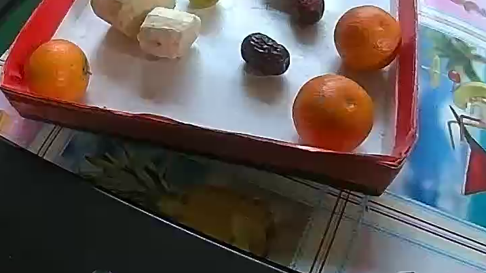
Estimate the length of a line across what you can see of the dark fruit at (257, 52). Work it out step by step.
Real size ≈ 2.7 cm
Edges: (241, 43), (286, 69)
Size in pixels = sqrt((286 - 241)^2 + (69 - 43)^2) = 52 px
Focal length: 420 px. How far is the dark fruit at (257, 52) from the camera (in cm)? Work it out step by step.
Depth = focal length * real size / size in pixels = 420 * 2.7 / 52 = 21.8 cm
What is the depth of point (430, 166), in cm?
20.0
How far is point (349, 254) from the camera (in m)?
0.180
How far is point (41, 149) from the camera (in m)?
0.202
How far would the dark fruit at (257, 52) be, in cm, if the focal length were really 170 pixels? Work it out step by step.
Depth = focal length * real size / size in pixels = 170 * 2.7 / 52 = 8.8 cm
